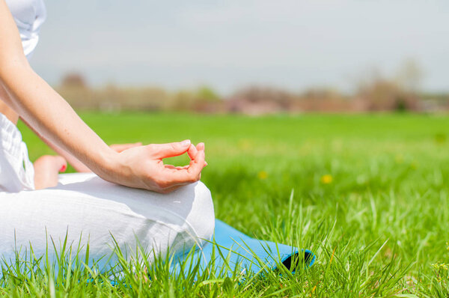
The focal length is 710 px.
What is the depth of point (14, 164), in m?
1.17
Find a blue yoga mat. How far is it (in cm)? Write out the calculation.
Position in the image: (241, 254)
Opposite edges: (178, 255), (314, 255)
Span in pixels = 314 - 178 = 136 px
True span: about 23.0 cm
Distance from the camera = focal length * true span / span in pixels = 710 * 23.0 / 136 = 120.1 cm
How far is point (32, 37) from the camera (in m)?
1.29
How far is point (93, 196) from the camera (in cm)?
111.2
